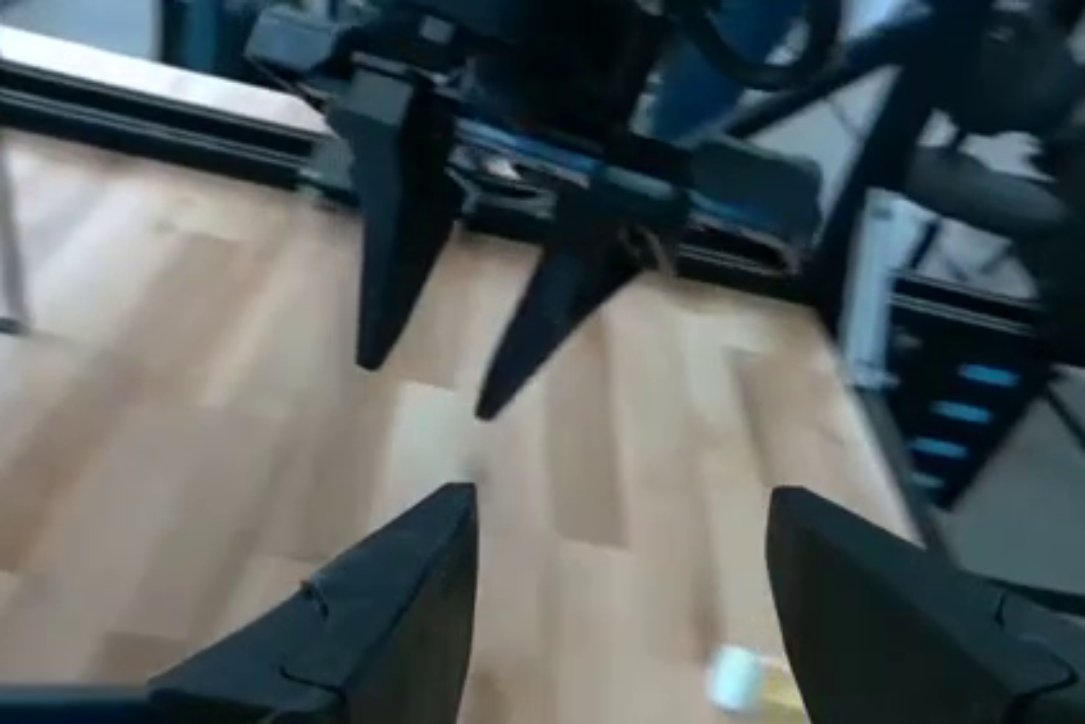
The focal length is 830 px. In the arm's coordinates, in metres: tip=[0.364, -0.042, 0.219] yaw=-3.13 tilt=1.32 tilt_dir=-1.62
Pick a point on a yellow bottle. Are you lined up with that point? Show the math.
Yellow bottle: at (755, 679)
Spot straight below the gripper: below the picture
Gap right in the picture ≈ 0.130 m
Gap up in the picture ≈ 0.150 m
Picture right, in the arm's axes = (cos(yaw), sin(yaw)) = (cos(-3.13), sin(-3.13)) = (-1.000, -0.012)
Picture up, in the arm's axes = (-sin(yaw), cos(yaw)) = (0.012, -1.000)
Move = gap right × picture right + gap up × picture up = 0.130 × (-1.000, -0.012) + 0.150 × (0.012, -1.000) = (-0.128, -0.152) m
Target = tip + move = (0.364, -0.042) + (-0.128, -0.152) = (0.236, -0.194) m
Distance to move = √((-0.128)² + (-0.152)²) = 0.199 m
Lined up (within 0.02 m)? 0.199 ≥ 0.02, so no
